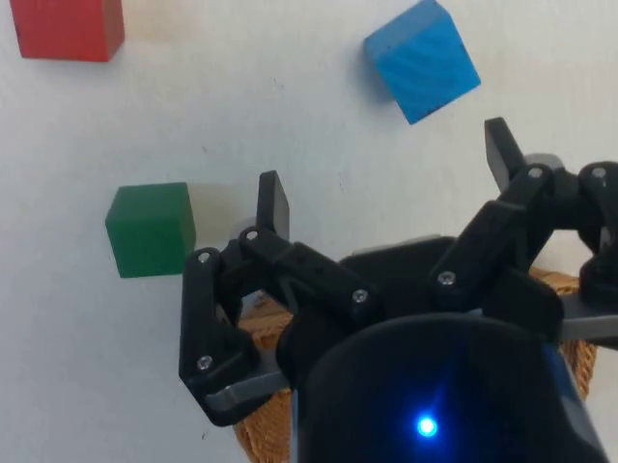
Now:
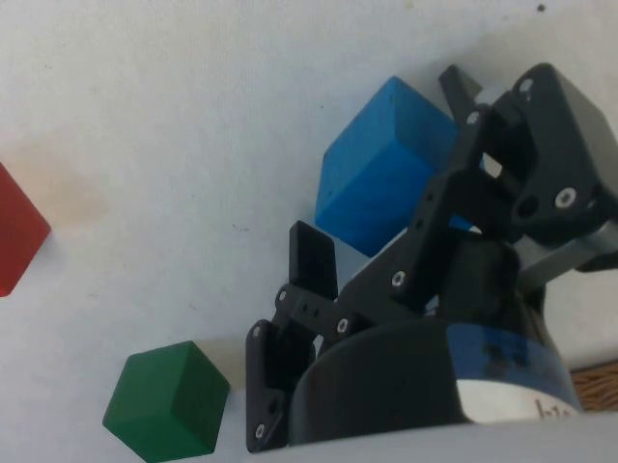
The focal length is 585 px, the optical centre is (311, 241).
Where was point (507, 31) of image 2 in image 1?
out of view
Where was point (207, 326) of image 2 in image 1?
[206, 171]
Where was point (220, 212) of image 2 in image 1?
[270, 65]
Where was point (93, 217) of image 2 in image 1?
[166, 39]
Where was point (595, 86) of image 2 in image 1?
[534, 44]
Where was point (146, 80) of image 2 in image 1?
out of view
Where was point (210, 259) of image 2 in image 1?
[241, 106]
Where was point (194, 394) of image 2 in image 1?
[185, 220]
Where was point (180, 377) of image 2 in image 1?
[180, 201]
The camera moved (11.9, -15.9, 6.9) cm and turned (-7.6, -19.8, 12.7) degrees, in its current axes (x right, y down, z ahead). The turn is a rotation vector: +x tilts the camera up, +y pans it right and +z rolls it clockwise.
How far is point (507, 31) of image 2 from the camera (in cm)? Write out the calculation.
Same point in image 1: out of view, so can't triangulate
Depth ≈ 22.1 cm
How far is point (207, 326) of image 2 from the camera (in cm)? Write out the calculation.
Same point in image 1: (206, 171)
Lens distortion: small
Corrected for the turn = (206, 171) rotated by (7.6, 19.8, -12.7) degrees = (387, 94)
Shift in y = 94 - 326 = -232 px
Pixels from centre = 94 - 241 = -147 px
Depth = (focal length × move down - pixels from centre × move ahead) / shift = (585 × (-15.9) - (-147) × 6.9) / (-232) = (-9301.5 - (-1014.3)) / (-232) = -8287.2 / (-232) = 35.7 cm
